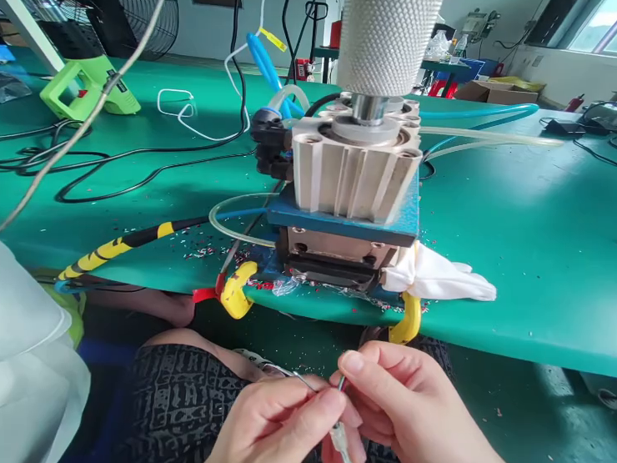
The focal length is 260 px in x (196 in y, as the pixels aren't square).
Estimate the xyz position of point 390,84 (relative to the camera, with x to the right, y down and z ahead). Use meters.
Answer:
(0.031, -0.073, 0.089)

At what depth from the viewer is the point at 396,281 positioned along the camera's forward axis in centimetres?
19.8

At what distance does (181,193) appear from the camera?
1.318 feet

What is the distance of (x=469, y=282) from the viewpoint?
8.08 inches

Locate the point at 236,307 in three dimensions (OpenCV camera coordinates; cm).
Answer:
(-6.9, 9.9, 27.2)

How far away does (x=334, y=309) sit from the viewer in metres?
0.260

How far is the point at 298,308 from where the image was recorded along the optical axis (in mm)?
266

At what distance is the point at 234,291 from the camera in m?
0.249

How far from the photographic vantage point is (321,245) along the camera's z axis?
189 millimetres

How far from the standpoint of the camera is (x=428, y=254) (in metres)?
0.210

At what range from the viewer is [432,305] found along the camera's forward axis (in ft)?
0.839

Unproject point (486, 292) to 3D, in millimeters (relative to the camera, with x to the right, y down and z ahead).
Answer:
(155, 71, 215)
